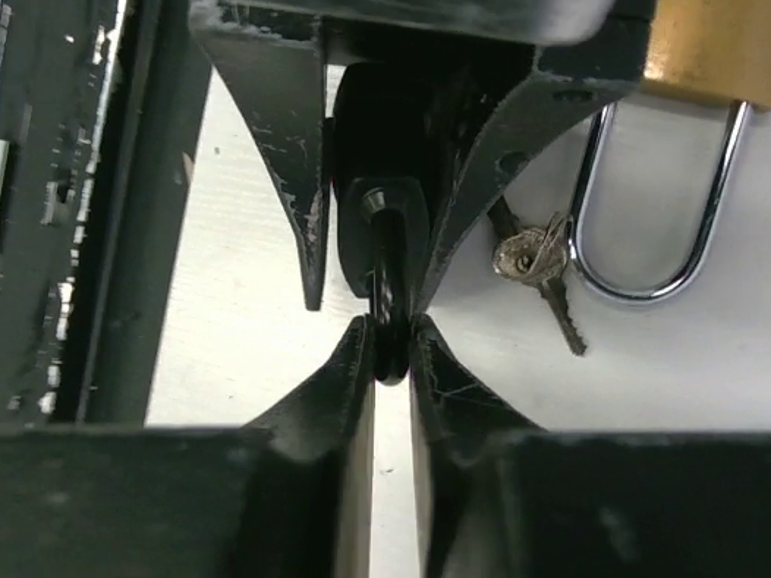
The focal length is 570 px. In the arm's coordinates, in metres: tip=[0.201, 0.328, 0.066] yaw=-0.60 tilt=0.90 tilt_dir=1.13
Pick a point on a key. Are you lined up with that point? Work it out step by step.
Key: at (529, 251)
Spot straight below the gripper: (394, 324)
Gap right in the picture: about 0.036 m
Gap up in the picture: about 0.020 m
Picture right, in the arm's axes = (cos(yaw), sin(yaw)) = (cos(-0.60), sin(-0.60)) = (0.825, -0.565)
Picture up, in the arm's axes = (-sin(yaw), cos(yaw)) = (0.565, 0.825)
Move = gap right * picture right + gap up * picture up = 0.036 * (0.825, -0.565) + 0.020 * (0.565, 0.825) = (0.041, -0.004) m
Goal = tip + move = (0.201, 0.328) + (0.041, -0.004) = (0.242, 0.324) m
Length of the move = sqrt(0.041^2 + (-0.004)^2) = 0.041 m
Lined up (within 0.02 m)? 0.041 >= 0.02, so no
